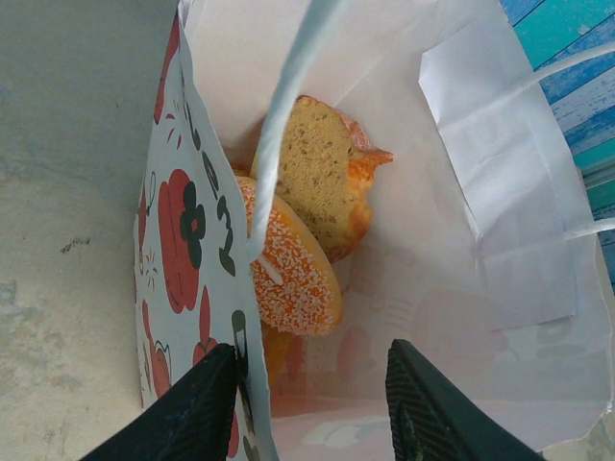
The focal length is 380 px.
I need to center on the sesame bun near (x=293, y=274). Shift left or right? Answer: left
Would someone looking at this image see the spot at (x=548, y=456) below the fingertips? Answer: Yes.
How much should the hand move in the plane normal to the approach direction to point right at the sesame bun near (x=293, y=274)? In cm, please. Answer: Go 1.0 centimeters left and 4.6 centimeters down.
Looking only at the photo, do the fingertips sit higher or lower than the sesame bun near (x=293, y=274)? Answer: In the photo, the fingertips appear lower than the sesame bun near (x=293, y=274).
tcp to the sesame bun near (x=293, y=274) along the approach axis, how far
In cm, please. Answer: I'd say 10.9 centimeters.
